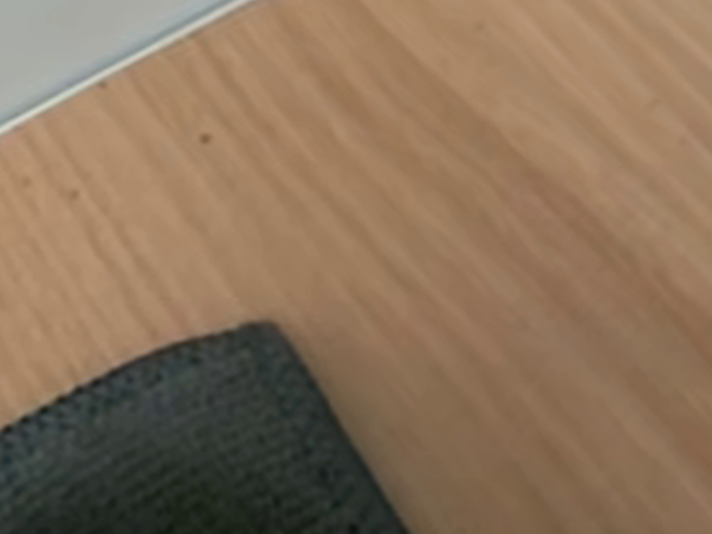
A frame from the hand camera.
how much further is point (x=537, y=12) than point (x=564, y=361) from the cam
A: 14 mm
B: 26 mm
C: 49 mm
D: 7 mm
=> B
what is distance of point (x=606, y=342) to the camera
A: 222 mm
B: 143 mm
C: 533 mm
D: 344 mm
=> B
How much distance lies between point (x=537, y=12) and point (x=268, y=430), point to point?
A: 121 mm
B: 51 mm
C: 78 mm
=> C
